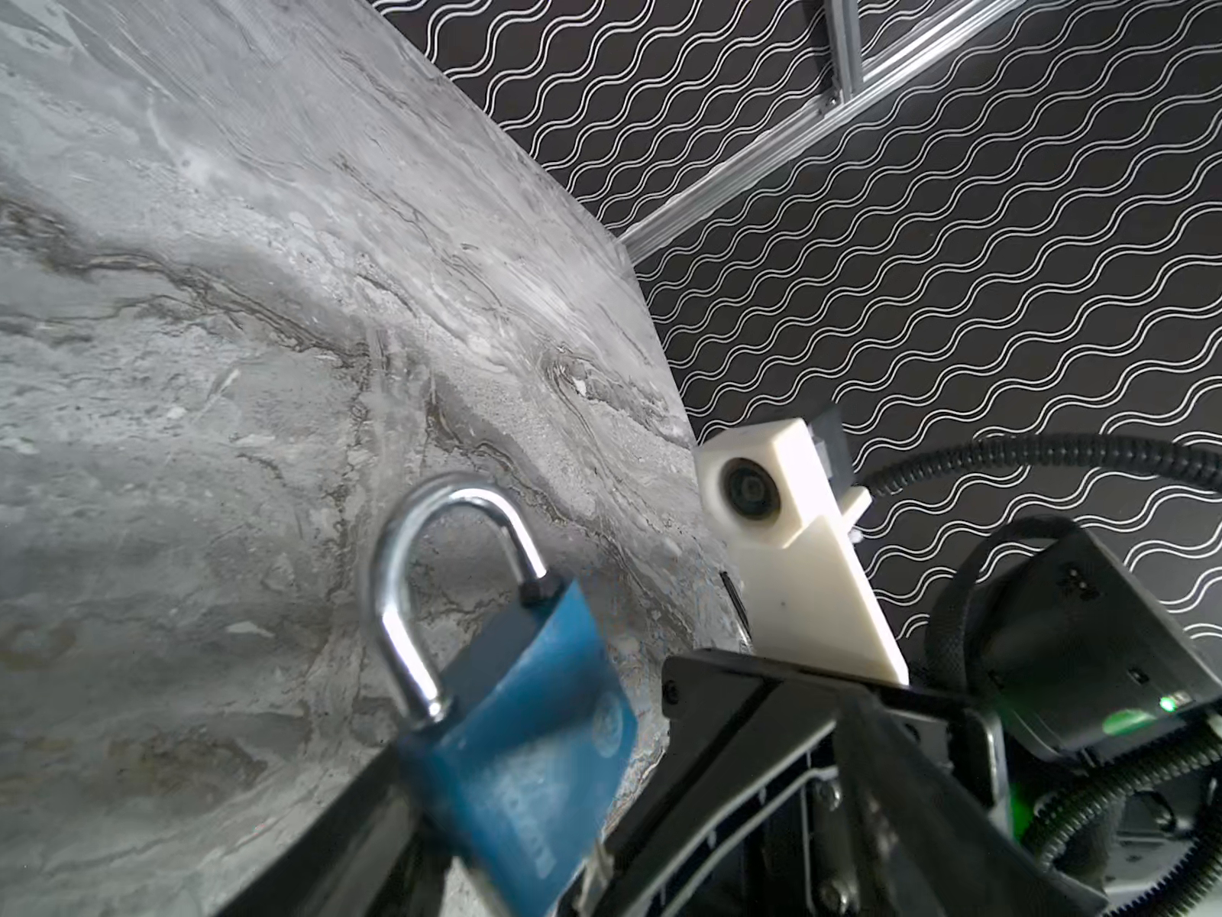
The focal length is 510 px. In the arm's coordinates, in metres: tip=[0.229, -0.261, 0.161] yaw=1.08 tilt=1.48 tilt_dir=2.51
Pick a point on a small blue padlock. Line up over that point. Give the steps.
Small blue padlock: pixel (517, 737)
Going straight down, the gripper lands at: (184, 883)
Offset right in the image: about -0.025 m (measured parallel to the ground, though from here the point appears right of the landing spot)
Offset up in the image: about -0.010 m (measured parallel to the ground, though from here the point appears above the landing spot)
Image right, in the arm's axes = (cos(yaw), sin(yaw)) = (cos(1.08), sin(1.08)) = (0.471, 0.882)
Image up, in the arm's axes = (-sin(yaw), cos(yaw)) = (-0.882, 0.471)
Move = offset right * image right + offset up * image up = -0.025 * (0.471, 0.882) + (-0.010) * (-0.882, 0.471) = (-0.003, -0.027) m
New position = tip + move = (0.229, -0.261) + (-0.003, -0.027) = (0.226, -0.288) m
Distance to move = sqrt((-0.003)^2 + (-0.027)^2) = 0.027 m
Lined up already (within 0.02 m)? 0.027 >= 0.02, so no
